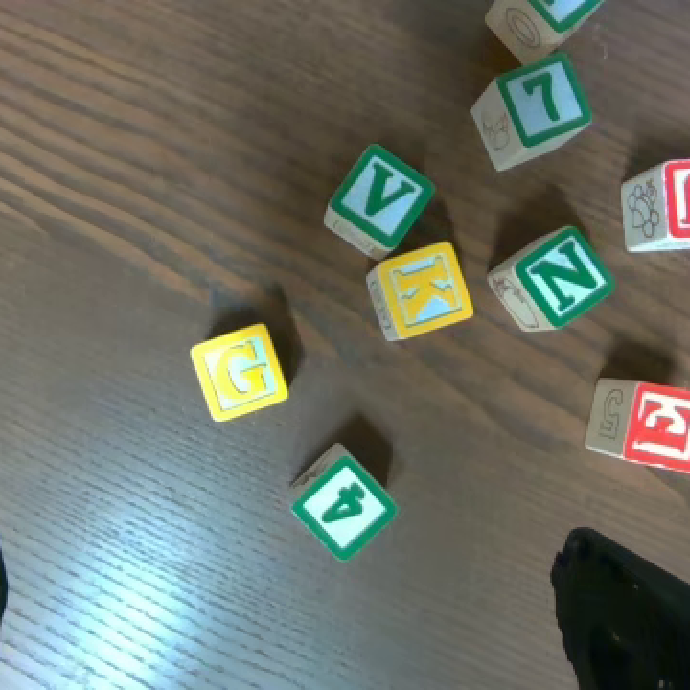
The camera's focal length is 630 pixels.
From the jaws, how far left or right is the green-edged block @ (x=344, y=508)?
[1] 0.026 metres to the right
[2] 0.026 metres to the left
1
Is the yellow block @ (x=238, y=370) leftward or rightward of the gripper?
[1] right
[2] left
2
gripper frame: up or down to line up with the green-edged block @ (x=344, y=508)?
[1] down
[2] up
1
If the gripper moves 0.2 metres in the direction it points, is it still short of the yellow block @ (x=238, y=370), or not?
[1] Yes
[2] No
2
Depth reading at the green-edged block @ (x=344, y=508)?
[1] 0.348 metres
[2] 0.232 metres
2
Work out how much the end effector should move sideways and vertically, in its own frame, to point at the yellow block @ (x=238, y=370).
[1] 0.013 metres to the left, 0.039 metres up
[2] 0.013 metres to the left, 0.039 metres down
2
